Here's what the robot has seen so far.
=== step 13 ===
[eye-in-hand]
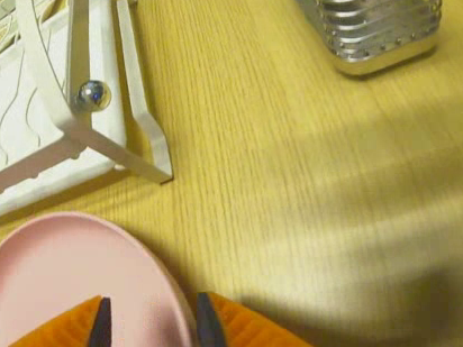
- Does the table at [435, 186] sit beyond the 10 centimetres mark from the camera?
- yes
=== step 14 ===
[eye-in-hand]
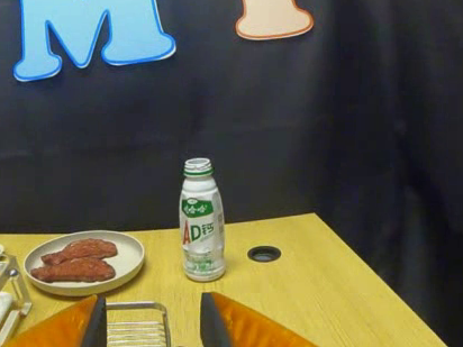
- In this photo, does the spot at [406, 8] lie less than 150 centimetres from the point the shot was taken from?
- yes
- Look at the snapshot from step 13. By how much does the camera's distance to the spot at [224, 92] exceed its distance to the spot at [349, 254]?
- Depth difference is 7.1 centimetres.
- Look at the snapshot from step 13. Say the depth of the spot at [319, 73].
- About 21.6 centimetres.
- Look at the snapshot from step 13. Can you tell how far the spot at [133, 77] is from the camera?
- The camera is 24.7 centimetres from the spot at [133, 77].
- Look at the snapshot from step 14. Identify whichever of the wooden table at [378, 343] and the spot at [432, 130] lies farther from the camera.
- The spot at [432, 130] is more distant.
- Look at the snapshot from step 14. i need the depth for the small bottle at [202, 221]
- 48.8 centimetres from the camera.
